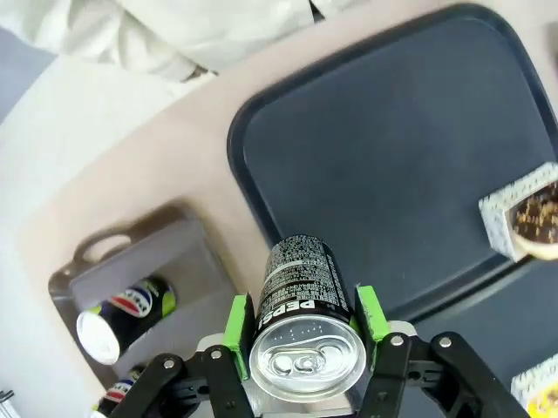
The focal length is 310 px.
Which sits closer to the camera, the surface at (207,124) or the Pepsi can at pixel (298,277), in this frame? Pepsi can at pixel (298,277)
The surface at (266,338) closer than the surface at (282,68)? Yes
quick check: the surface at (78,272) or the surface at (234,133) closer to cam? surface at (234,133)
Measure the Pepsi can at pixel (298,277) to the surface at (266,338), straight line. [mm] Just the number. 37
